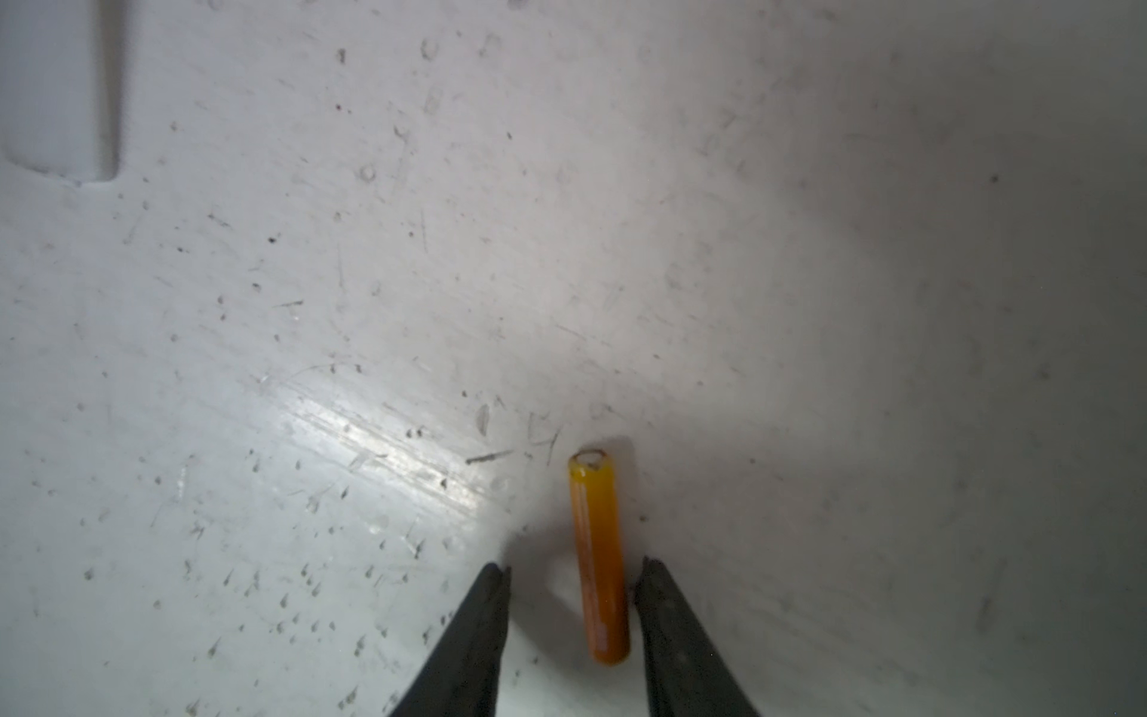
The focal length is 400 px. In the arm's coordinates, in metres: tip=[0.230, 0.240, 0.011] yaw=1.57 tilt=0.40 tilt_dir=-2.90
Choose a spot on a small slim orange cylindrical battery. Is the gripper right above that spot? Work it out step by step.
Small slim orange cylindrical battery: pixel (591, 466)
Where the gripper would land: (568, 573)
Offset right in the picture ≈ 0.006 m
Offset up in the picture ≈ 0.027 m
Picture right, in the arm's axes = (cos(yaw), sin(yaw)) = (cos(1.57), sin(1.57)) = (0.001, 1.000)
Picture up, in the arm's axes = (-sin(yaw), cos(yaw)) = (-1.000, 0.001)
Move = offset right × picture right + offset up × picture up = 0.006 × (0.001, 1.000) + 0.027 × (-1.000, 0.001) = (-0.027, 0.006) m
Target = tip + move = (0.230, 0.240) + (-0.027, 0.006) = (0.203, 0.246) m
Length of the move = √((-0.027)² + 0.006²) = 0.028 m
Lined up (within 0.02 m)? 0.028 ≥ 0.02, so no
